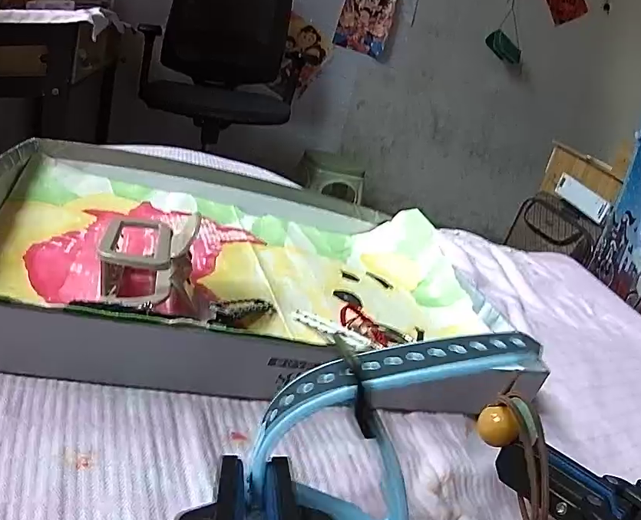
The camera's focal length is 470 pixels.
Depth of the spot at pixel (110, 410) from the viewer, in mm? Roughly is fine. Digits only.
160
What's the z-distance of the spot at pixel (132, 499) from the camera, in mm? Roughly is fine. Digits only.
128
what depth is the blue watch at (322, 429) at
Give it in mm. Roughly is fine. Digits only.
199
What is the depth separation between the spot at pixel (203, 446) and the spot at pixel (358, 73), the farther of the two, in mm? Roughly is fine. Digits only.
1998
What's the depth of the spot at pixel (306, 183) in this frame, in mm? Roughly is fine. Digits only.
1908
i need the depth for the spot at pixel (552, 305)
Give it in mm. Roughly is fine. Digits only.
592
